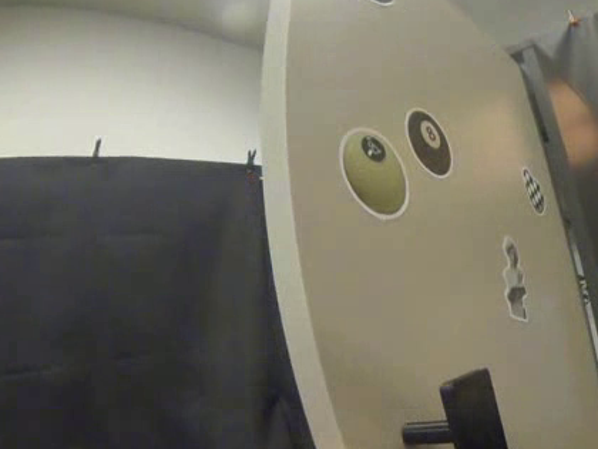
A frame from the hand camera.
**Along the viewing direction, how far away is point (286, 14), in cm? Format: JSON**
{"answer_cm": 23}

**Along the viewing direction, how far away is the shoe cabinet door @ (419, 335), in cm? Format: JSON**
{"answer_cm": 21}

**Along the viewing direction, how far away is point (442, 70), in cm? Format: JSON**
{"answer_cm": 34}

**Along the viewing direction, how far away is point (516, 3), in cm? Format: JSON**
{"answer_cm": 124}

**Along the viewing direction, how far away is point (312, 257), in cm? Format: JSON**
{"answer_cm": 19}

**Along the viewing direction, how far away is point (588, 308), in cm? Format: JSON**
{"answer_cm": 39}

